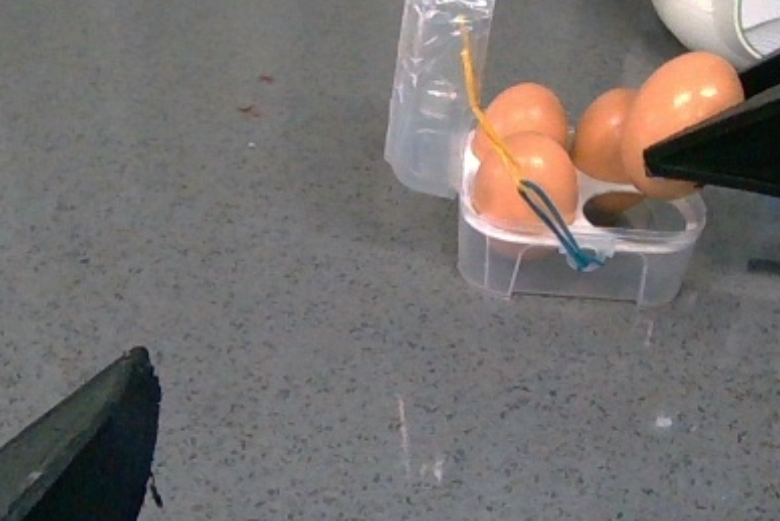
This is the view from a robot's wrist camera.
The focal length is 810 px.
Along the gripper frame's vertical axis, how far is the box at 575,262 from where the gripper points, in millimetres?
Move the gripper 99 millimetres down.

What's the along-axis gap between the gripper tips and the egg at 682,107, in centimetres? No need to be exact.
Around 19 centimetres to go.

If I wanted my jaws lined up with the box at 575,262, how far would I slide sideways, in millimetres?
About 53 millimetres right.

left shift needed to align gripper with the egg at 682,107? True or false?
False

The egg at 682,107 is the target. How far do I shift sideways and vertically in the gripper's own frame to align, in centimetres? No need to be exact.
You'd move 9 centimetres right and 4 centimetres down.

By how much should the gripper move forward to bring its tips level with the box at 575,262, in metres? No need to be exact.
0.17 metres along the approach axis.

